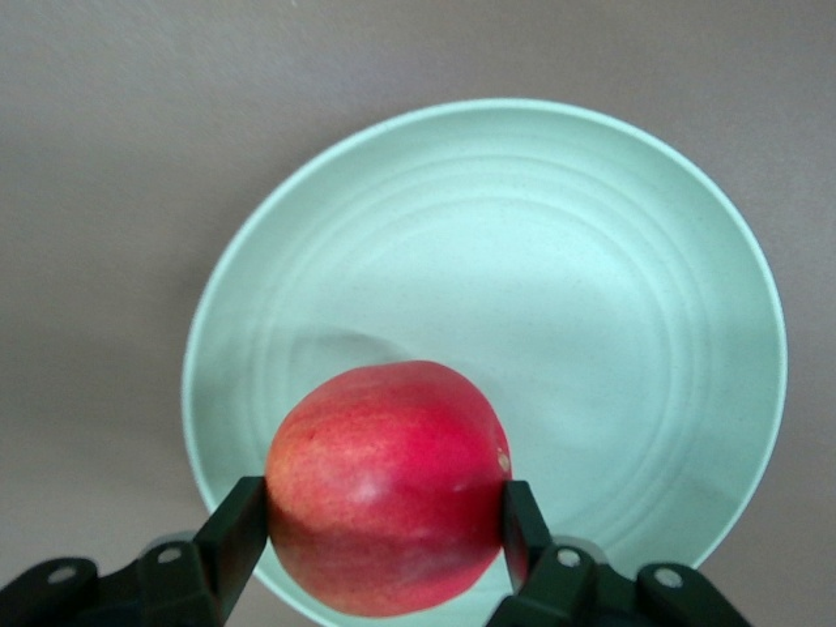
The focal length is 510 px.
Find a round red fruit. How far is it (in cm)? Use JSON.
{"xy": [388, 486], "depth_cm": 13.0}
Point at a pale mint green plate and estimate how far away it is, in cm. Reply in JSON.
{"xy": [588, 301], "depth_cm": 20.3}
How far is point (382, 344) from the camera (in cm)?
20.1
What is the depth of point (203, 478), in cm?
18.2
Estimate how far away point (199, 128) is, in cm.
18.4
